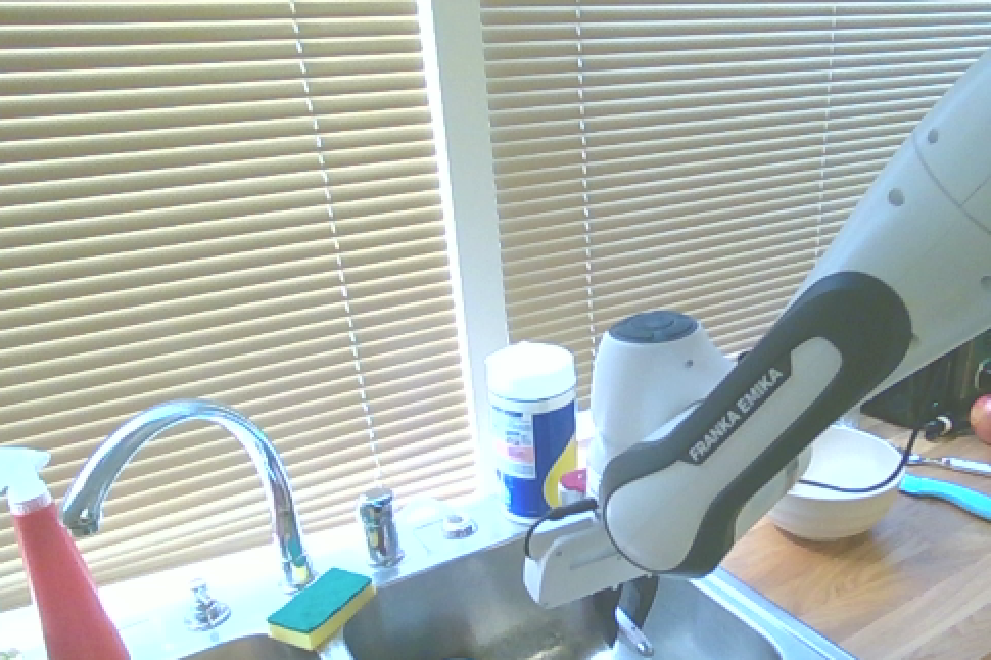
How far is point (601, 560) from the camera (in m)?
0.714
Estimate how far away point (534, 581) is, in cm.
70.4
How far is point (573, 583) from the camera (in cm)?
71.2
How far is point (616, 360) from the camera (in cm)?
61.6
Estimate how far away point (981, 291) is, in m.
0.415
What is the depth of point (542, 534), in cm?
68.4
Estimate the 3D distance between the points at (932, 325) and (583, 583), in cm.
39.6
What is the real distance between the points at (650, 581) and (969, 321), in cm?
42.5
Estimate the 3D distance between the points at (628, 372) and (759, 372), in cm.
16.1
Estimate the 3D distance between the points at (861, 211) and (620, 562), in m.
0.392
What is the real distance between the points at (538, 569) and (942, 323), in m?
0.393
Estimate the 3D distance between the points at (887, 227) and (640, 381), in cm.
22.6
